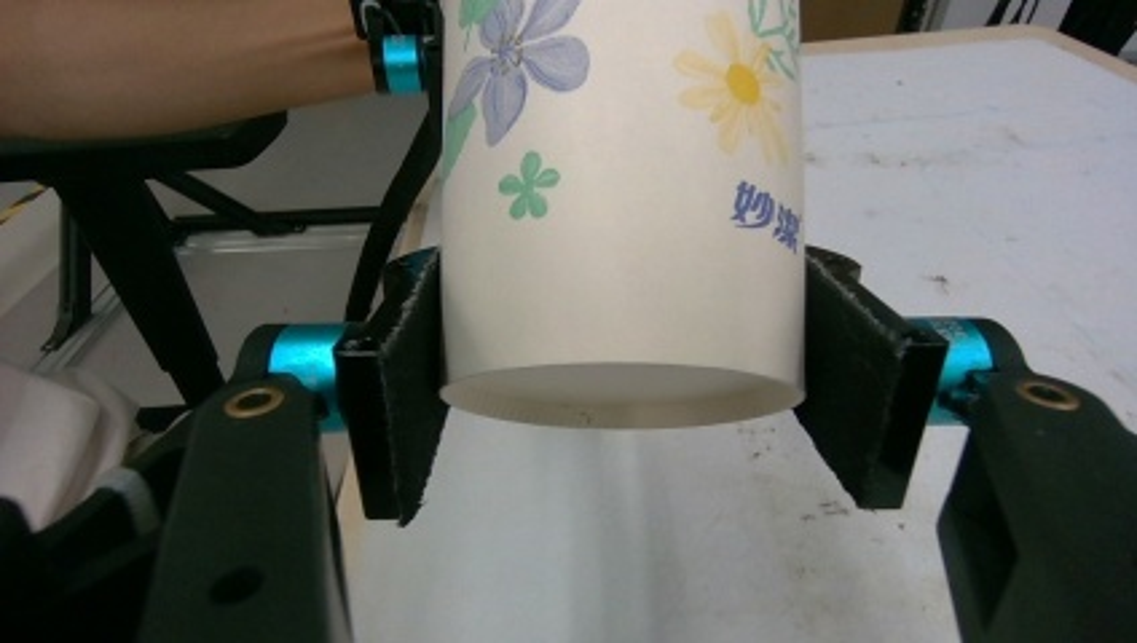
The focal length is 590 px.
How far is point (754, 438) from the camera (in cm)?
22.1
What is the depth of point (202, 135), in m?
0.364
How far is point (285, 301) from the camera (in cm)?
137.9
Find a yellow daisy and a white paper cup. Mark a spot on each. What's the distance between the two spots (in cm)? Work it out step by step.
Yellow daisy: at (736, 87), depth ≈ 7.0 cm
White paper cup: at (626, 245), depth ≈ 6.6 cm
Offset in the image plane ≈ 2.4 cm
Depth offset = 7.0 − 6.6 = 0.4 cm
Distance = √(offset in the image plane² + depth offset²) = √(2.4² + 0.4²) = 2.4 cm
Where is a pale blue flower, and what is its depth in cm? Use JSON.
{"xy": [537, 57], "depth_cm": 7.1}
